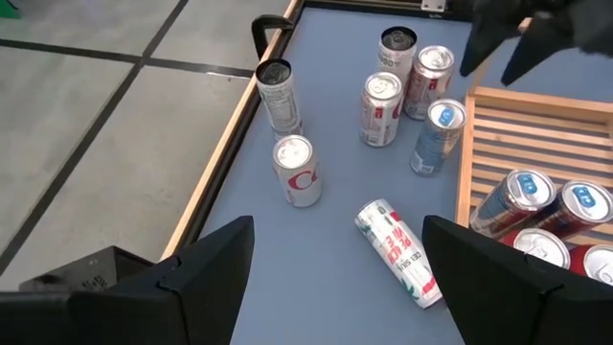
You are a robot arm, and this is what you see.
Pushing a blind up over this picture from the bottom, which disappears first: the silver lid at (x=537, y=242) or the white can at (x=297, y=164)? Answer in JSON.
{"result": "the silver lid"}
With x set to the white can at (x=297, y=164)'s center column, would img[:, :x] contain the blue-topped can at (x=522, y=195)'s center? Answer in JSON.
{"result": "no"}
Would a gripper moving from the silver lid to the blue-tabbed can at (x=445, y=119) need to go rightward in the frame? Answer in JSON.
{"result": "no"}
In a left-right mirrored copy of the photo, which side of the silver lid is the blue-tabbed can at (x=445, y=119) on, right or left? Answer in JSON.
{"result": "right"}
If each object's y is its pixel distance from the top edge of the image, which is nearer zero, the blue-tabbed can at (x=445, y=119) or the silver lid? Answer in JSON.
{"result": "the blue-tabbed can"}
If a pan meant to centre the blue-topped can at (x=522, y=195) went the wrong way, which edge of the view would the blue-topped can at (x=522, y=195) drift toward, right or left? Answer in JSON.
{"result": "right"}
